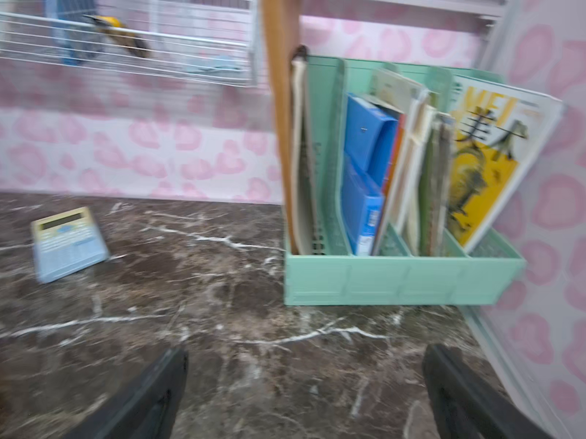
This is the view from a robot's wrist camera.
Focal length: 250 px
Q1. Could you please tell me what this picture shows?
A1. It shows a desk-like area with a dark marble-patterned surface and pink heart-patterned walls, where books stand in a pastel holder on the right, with a wire rack at the upper left and gripper fingers at the bottom.

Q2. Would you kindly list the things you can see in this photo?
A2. I can see a mint green holder with books and a blue box in it, a calculator-like object, a white wire rack with a few items on it, a brown upright panel, a dark marbled surface, heart-patterned walls and two dark gripper fingers.

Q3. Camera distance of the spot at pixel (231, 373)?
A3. Looks like 285 mm.

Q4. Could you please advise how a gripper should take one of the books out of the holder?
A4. Grip the book gently by its sides near the top and lift it straight up so that its neighbours stay in place.

